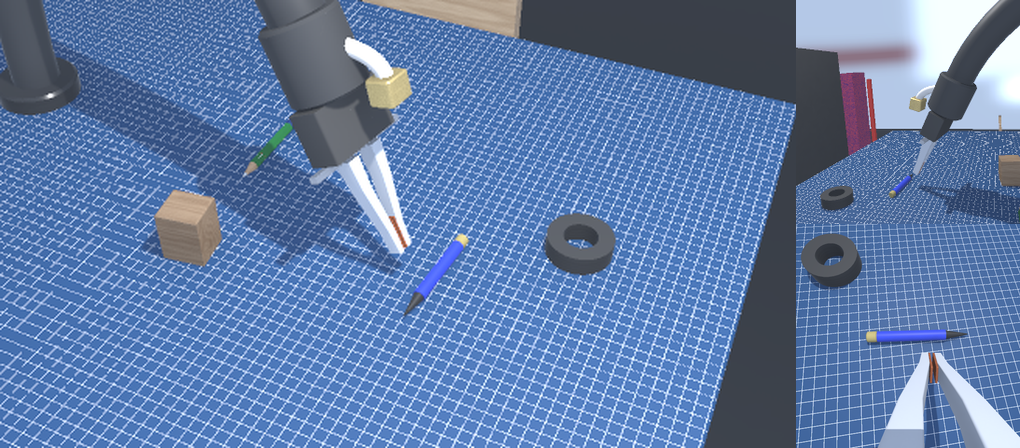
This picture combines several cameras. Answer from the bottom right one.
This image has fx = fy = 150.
(1) Estimate how far from the lens the point at x=824, y=372 is.
1: 166 mm
2: 112 mm
Solution: 1
(2) Does the marker at x=911, y=335 sit beyond the 400 mm mark from the camera?
1: No
2: Yes
Solution: 1
(3) Need the farther of the point at x=816, y=240 and the point at x=830, y=375 from the camera.
1: the point at x=830, y=375
2: the point at x=816, y=240
Solution: 2
(4) Which is further off, the point at x=888, y=372 or the point at x=950, y=267?
1: the point at x=950, y=267
2: the point at x=888, y=372
Solution: 1
(5) Not the pixel distance, the real one: how far is the marker at x=911, y=335 from the point at x=824, y=372?
1: 22 mm
2: 97 mm
3: 46 mm
4: 10 mm
Solution: 2
(6) Of the point at x=989, y=289 and the point at x=950, y=362, which one is farther from the camera?
1: the point at x=989, y=289
2: the point at x=950, y=362
Solution: 1
